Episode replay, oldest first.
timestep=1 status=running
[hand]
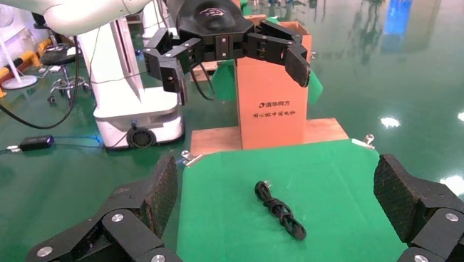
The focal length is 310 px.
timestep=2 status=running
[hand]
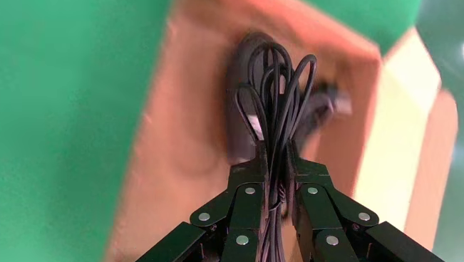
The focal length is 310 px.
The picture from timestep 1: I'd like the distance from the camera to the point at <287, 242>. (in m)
The point at <287, 242> lies at roughly 0.66 meters from the camera.
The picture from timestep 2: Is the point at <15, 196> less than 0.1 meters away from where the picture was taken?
Nope.
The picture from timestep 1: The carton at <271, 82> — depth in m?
Along the camera's viewing axis, the carton at <271, 82> is 0.87 meters out.
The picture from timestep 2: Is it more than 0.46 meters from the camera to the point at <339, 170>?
Nope.
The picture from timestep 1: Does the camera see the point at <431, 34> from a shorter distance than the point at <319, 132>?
Nope.
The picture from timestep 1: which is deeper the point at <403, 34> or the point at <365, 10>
Ranking the point at <403, 34> and the point at <365, 10> by depth, the farther comes out as the point at <365, 10>.
